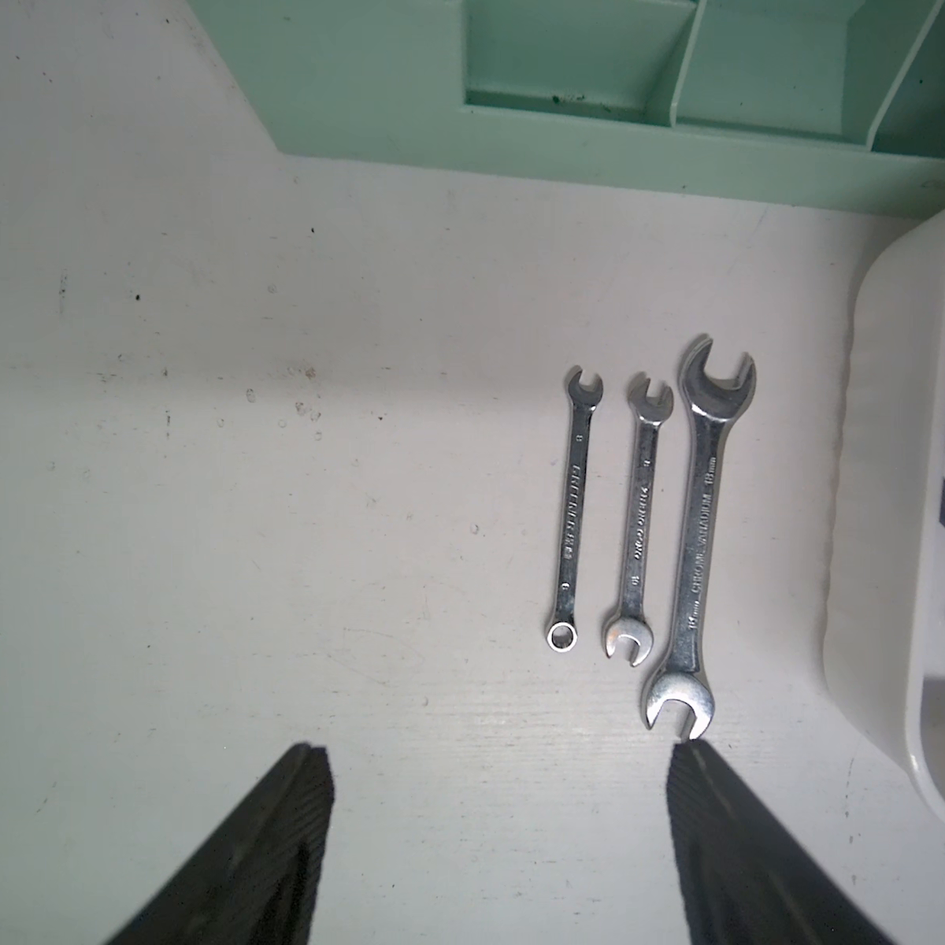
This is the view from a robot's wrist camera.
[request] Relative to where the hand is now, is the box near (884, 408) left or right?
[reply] right
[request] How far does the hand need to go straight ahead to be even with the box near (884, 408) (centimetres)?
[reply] 14.1 centimetres
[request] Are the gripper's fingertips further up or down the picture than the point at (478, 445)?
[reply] down
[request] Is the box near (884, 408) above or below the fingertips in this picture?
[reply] above
